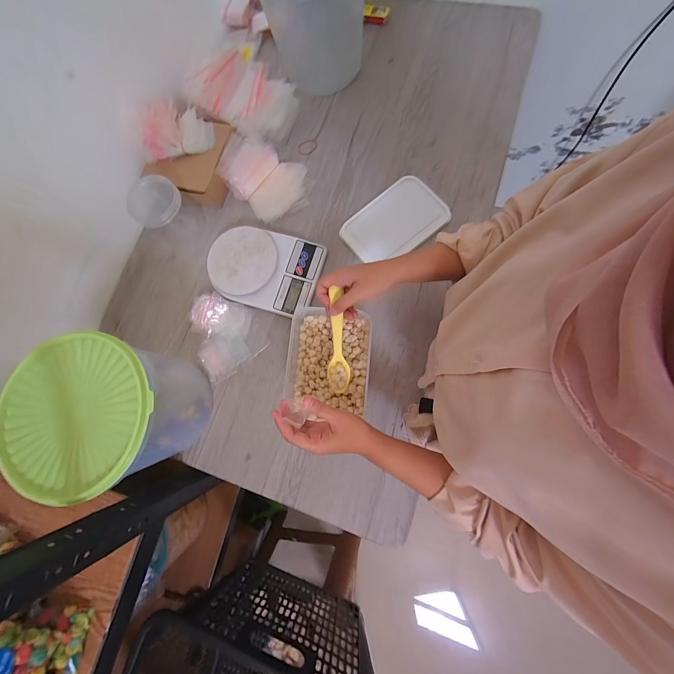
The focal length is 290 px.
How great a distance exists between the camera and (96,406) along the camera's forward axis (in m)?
0.37

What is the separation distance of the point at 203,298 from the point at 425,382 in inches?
16.69

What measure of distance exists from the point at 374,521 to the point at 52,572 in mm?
395

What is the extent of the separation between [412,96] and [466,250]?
1.400ft

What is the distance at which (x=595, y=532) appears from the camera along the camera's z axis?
0.597 ft

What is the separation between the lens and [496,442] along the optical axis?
240mm

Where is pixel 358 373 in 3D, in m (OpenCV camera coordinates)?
(0.033, 0.058, 0.450)

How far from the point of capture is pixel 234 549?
1.04 metres

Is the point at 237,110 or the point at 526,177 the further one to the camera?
the point at 526,177

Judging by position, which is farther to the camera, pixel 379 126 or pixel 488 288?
pixel 379 126

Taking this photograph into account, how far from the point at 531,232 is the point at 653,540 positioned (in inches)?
9.41

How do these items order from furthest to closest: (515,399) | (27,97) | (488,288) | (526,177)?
(526,177)
(27,97)
(488,288)
(515,399)

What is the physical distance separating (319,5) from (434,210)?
45.7 centimetres

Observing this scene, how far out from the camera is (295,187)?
0.58 metres

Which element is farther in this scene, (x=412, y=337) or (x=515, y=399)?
(x=412, y=337)

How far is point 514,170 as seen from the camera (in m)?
1.01

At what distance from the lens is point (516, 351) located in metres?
0.24

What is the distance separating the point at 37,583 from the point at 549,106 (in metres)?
1.35

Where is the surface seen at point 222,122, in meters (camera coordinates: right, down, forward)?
(-0.236, -0.441, 0.591)

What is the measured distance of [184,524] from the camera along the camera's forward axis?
2.220 ft

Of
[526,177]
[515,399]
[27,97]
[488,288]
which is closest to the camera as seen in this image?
[515,399]

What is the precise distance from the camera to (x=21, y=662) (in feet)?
1.18

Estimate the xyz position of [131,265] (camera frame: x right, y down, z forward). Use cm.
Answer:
(-43.0, -15.1, 60.2)
